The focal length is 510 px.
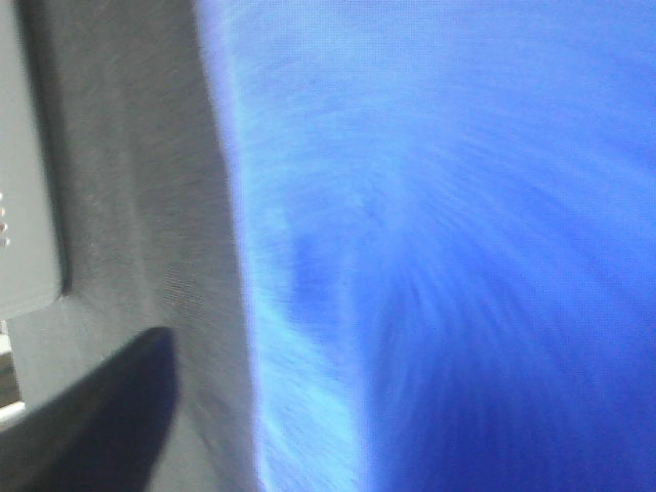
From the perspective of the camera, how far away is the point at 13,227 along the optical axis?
0.267m
